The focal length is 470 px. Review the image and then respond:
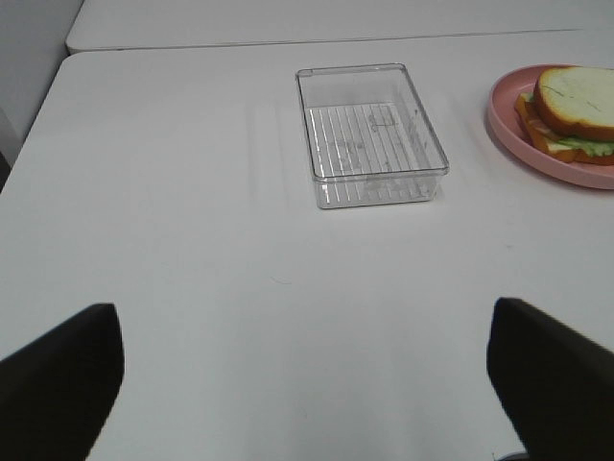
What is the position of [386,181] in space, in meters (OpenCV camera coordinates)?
(0.080, -0.028, 0.467)

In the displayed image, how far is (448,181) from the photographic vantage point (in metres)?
0.51

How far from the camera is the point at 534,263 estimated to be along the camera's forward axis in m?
0.44

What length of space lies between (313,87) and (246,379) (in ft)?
1.18

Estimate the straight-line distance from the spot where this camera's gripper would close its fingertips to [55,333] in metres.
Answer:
0.06

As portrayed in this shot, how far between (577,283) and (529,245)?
5.1 cm

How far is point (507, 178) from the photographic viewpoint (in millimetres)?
512

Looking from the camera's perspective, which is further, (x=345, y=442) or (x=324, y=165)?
(x=324, y=165)

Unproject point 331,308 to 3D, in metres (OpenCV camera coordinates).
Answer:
(0.022, 0.085, 0.404)

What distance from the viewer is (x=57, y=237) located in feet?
1.49

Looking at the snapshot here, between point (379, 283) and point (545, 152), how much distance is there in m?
0.25

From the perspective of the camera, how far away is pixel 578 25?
2.412 feet

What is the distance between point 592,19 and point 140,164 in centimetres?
71.3

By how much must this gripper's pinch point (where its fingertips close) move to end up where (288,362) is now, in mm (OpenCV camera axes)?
(-13, 88, 252)

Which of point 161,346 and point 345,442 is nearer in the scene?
point 345,442

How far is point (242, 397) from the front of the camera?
0.35 meters

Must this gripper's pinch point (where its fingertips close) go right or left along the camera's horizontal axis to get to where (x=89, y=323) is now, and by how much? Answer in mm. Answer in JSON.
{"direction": "left", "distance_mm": 47}

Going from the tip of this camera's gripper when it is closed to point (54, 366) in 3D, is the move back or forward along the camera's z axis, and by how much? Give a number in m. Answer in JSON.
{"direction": "back", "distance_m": 0.031}

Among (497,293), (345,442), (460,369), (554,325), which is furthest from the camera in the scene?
(497,293)

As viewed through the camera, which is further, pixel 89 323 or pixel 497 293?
pixel 497 293

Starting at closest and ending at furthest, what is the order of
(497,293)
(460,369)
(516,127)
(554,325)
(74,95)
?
(554,325)
(460,369)
(497,293)
(516,127)
(74,95)

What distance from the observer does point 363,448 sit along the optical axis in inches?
13.05

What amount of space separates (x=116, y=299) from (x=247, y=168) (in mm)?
192

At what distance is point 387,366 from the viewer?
14.59 inches

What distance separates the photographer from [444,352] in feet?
1.24

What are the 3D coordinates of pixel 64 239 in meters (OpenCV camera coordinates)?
(-0.228, 0.029, 0.453)

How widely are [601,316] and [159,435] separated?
363mm
